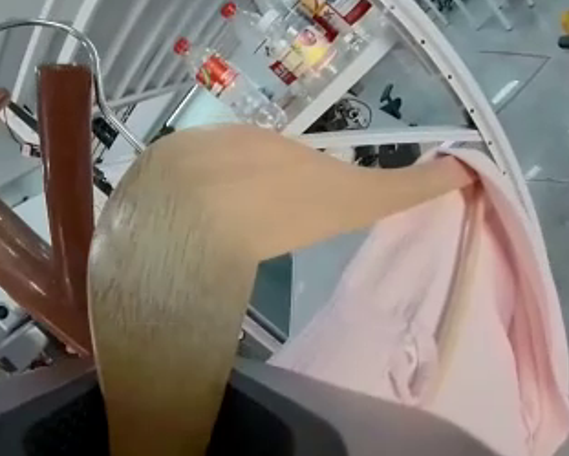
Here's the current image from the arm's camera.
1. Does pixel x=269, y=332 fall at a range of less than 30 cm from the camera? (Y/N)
N
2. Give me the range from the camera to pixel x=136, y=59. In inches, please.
24.4
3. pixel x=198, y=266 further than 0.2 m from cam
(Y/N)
N
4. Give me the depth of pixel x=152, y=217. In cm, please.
6.7
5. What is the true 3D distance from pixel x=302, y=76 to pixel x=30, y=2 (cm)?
140.7
